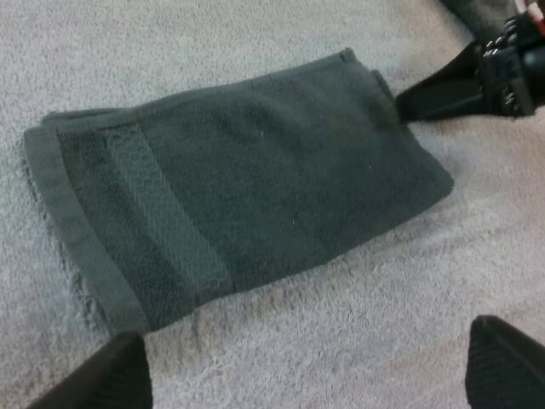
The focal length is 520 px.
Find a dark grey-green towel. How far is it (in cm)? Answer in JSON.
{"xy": [192, 198], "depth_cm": 34.4}
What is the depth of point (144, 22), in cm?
36.9
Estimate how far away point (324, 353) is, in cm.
35.2
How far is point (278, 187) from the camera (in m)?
0.377
